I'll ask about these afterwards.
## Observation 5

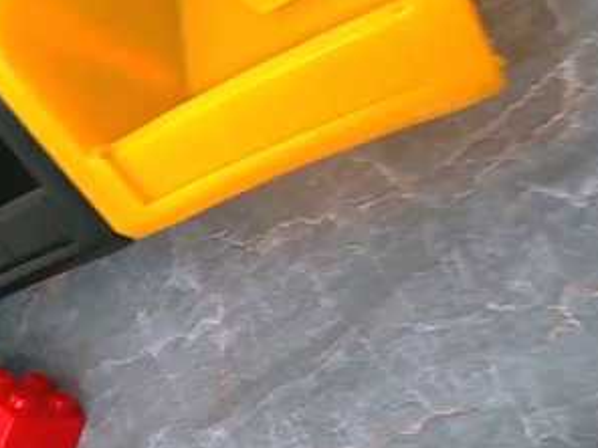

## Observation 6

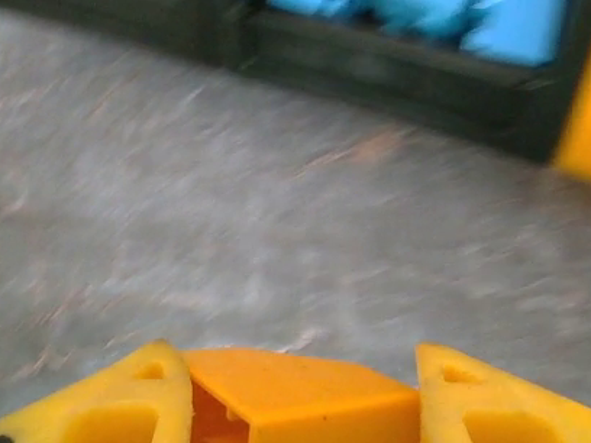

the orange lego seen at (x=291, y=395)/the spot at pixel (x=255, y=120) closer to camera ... the orange lego seen at (x=291, y=395)
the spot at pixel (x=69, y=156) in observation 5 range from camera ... 8.7 inches
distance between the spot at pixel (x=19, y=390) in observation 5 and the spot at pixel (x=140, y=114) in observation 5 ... 4.1 inches
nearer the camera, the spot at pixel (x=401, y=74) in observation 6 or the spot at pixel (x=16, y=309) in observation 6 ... the spot at pixel (x=401, y=74) in observation 6
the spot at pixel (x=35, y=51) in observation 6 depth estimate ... 10.5 inches
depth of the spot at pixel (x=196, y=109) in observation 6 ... 9.3 inches
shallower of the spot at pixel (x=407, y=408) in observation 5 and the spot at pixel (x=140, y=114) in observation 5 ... the spot at pixel (x=407, y=408) in observation 5
